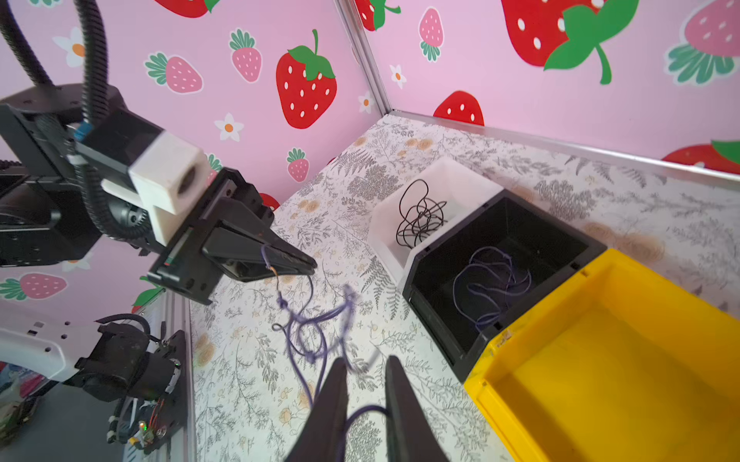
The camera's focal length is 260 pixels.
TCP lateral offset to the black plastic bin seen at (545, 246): Right: 8.3 in.
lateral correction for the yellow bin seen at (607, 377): Right: 8.9 in.
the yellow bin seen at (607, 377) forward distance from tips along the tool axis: 3.8 in.
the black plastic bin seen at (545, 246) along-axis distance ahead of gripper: 8.0 in.
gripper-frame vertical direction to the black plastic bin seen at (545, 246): Down.
